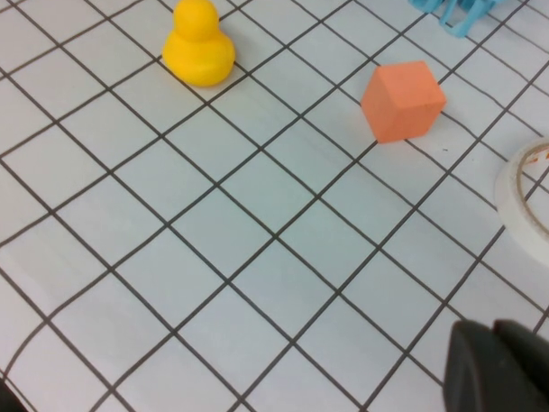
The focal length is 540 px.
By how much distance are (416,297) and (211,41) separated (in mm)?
209

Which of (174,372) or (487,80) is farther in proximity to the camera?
(487,80)

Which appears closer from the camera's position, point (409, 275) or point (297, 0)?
point (409, 275)

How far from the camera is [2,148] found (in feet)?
1.07

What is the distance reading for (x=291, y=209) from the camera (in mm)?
339

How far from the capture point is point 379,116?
368 millimetres

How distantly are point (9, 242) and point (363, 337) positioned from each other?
203mm

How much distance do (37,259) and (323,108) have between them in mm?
210

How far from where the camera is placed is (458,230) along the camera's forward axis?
35.4cm

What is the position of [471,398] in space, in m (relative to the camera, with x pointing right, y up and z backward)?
(0.033, -0.033, -0.093)

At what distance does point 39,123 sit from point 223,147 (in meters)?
0.11

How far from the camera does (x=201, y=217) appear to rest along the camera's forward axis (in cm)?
32.6

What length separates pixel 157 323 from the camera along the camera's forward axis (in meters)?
0.29

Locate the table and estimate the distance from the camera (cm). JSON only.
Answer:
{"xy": [210, 257], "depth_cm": 31.4}

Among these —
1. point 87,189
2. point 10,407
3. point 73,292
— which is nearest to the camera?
point 10,407

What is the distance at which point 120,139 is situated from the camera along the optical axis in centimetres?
34.3

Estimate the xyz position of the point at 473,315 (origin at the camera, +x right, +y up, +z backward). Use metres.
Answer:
(0.118, -0.065, -0.326)

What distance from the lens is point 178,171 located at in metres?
0.34
